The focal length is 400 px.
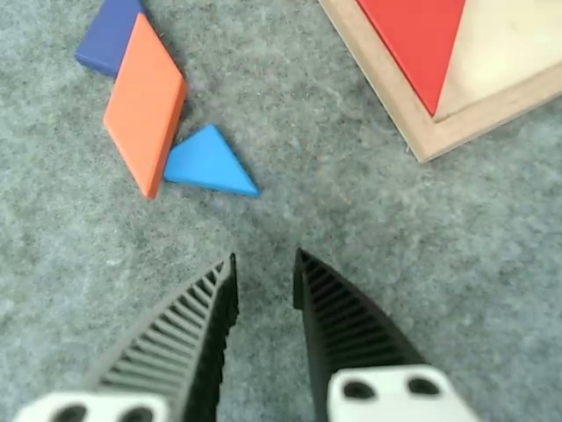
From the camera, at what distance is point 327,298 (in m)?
0.107

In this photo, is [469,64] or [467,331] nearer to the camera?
[467,331]

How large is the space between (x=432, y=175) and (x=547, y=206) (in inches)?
1.72

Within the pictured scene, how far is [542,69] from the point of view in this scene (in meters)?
0.162

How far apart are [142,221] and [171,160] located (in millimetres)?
27

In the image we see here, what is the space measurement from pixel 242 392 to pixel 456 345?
7.7 centimetres

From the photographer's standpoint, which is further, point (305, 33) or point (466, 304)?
point (305, 33)

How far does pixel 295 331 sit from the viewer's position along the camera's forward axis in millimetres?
143

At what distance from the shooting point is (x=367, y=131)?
6.33 inches

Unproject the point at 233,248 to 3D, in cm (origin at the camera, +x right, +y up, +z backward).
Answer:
(-1.8, -1.4, -15.1)

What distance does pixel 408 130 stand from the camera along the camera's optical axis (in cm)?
15.3

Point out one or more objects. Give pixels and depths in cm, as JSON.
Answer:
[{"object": "little blue triangle", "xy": [209, 163], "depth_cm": 14.9}]

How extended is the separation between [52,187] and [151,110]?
2.12 inches

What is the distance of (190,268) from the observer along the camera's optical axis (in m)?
0.150

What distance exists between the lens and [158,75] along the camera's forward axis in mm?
149

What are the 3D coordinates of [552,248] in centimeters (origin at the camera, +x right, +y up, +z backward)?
(10.1, -1.3, -14.7)

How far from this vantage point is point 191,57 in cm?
17.2

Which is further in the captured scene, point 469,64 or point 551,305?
point 469,64
